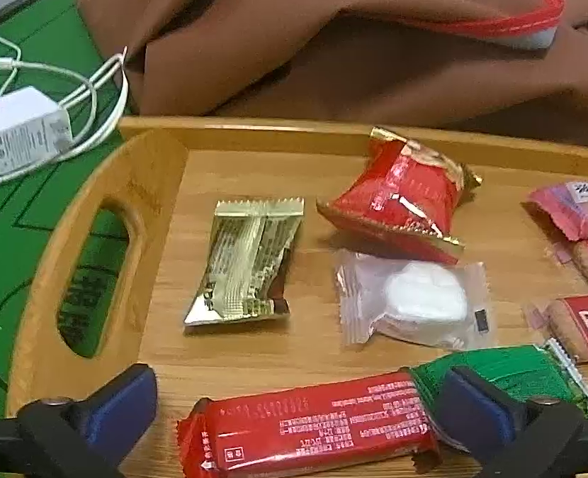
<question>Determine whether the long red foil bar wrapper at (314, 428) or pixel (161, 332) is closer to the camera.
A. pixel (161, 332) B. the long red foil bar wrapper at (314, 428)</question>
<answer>B. the long red foil bar wrapper at (314, 428)</answer>
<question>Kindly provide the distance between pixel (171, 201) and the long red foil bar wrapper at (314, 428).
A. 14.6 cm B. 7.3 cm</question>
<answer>A. 14.6 cm</answer>
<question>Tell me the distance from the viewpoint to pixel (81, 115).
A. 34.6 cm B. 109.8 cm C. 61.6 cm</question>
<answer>A. 34.6 cm</answer>
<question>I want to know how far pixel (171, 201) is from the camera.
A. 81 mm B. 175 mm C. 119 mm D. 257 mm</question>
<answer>D. 257 mm</answer>
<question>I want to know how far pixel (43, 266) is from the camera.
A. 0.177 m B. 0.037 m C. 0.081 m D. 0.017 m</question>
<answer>A. 0.177 m</answer>
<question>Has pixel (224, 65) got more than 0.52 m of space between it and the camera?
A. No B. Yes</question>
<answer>A. No</answer>
